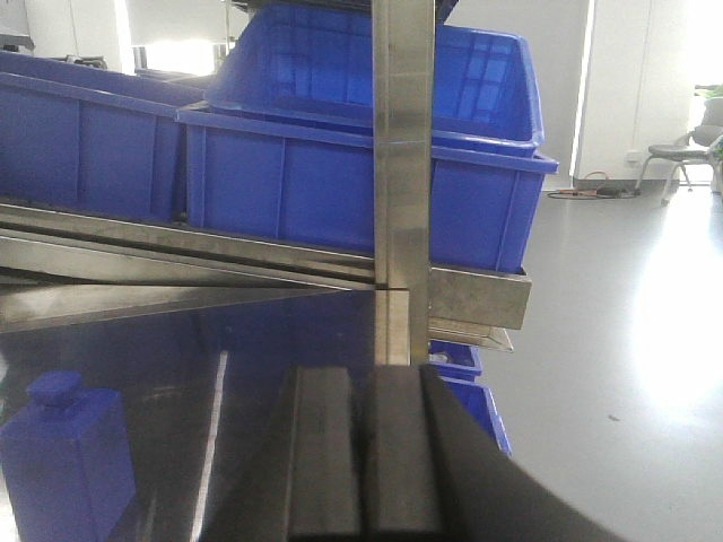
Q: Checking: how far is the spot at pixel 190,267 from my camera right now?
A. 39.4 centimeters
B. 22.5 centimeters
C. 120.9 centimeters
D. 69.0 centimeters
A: D
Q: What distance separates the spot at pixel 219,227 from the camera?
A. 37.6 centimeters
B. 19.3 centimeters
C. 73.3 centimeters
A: C
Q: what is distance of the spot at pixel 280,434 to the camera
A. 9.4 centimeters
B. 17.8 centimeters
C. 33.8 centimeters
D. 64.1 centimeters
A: A
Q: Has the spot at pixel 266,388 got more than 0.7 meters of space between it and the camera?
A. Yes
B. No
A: B
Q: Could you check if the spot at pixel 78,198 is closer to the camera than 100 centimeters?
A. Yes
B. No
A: A
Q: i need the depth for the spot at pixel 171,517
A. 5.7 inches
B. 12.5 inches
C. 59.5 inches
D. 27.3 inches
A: B
